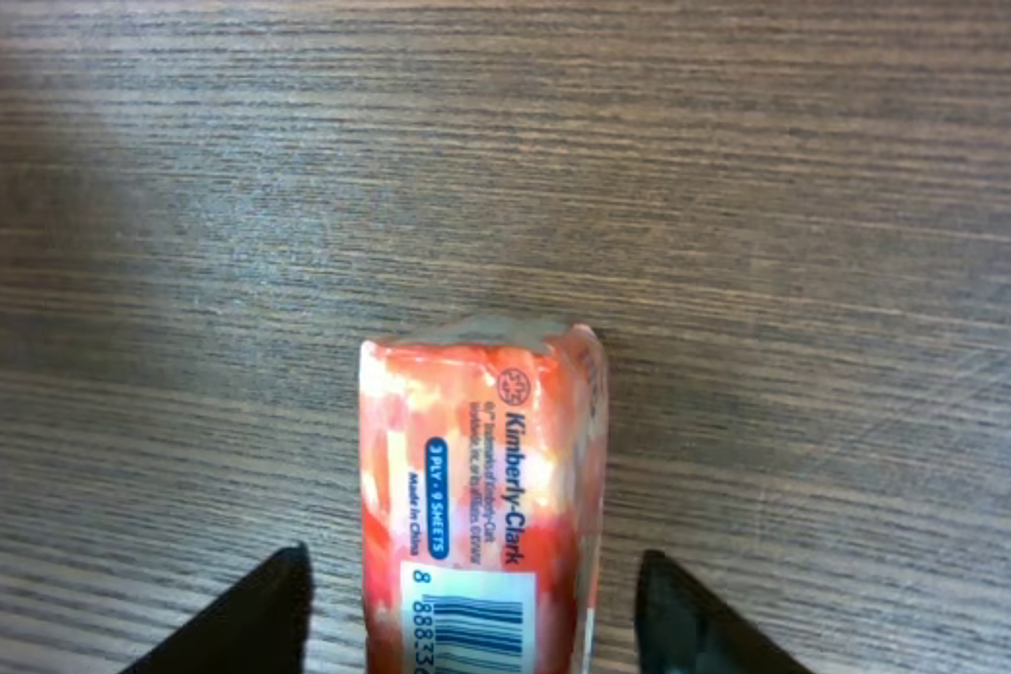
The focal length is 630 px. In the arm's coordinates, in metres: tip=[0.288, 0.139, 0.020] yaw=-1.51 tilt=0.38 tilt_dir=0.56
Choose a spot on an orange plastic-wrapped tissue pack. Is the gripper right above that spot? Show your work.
Orange plastic-wrapped tissue pack: pixel (479, 467)
Spot straight below the gripper: (470, 579)
Offset right in the image: about 0.005 m
Offset up in the image: about 0.024 m
Image right, in the arm's axes = (cos(yaw), sin(yaw)) = (cos(-1.51), sin(-1.51)) = (0.061, -0.998)
Image up, in the arm's axes = (-sin(yaw), cos(yaw)) = (0.998, 0.061)
Move = offset right * image right + offset up * image up = 0.005 * (0.061, -0.998) + 0.024 * (0.998, 0.061) = (0.024, -0.004) m
Target = tip + move = (0.288, 0.139) + (0.024, -0.004) = (0.312, 0.135) m
Distance to move = sqrt(0.024^2 + (-0.004)^2) = 0.024 m
Lined up (within 0.02 m)? 0.024 >= 0.02, so no
